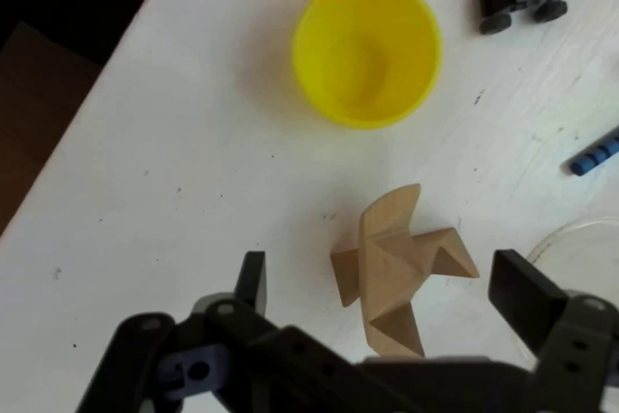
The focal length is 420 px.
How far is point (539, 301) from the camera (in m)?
0.128
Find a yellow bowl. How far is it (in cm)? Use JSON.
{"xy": [366, 58], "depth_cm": 19.0}
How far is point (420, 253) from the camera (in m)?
0.183
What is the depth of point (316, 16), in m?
0.162
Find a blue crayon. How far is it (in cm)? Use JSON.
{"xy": [595, 155], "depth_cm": 19.5}
